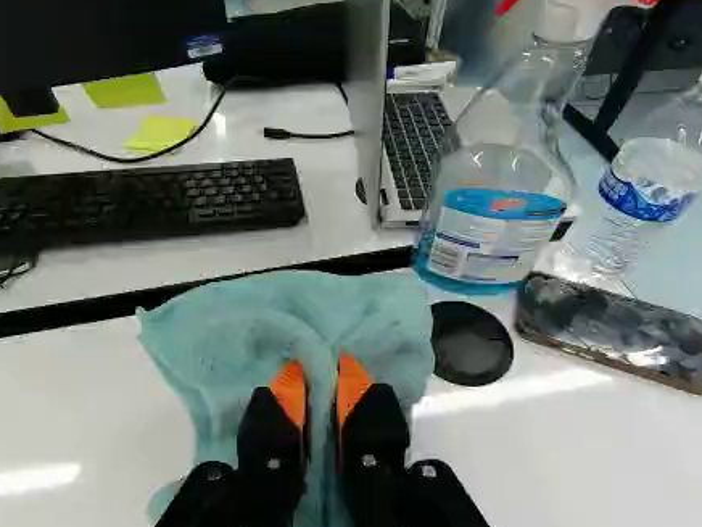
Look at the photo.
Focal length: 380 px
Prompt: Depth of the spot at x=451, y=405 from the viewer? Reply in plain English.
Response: Roughly 31.4 centimetres.

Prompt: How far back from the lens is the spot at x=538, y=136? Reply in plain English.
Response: Roughly 29.6 centimetres from the viewpoint.

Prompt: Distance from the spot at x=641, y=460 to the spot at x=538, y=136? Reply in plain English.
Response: About 25.5 centimetres, straight-line.

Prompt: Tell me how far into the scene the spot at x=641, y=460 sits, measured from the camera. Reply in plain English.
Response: Estimated at 29.4 centimetres.

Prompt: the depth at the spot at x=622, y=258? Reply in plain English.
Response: 36.8 centimetres or so.

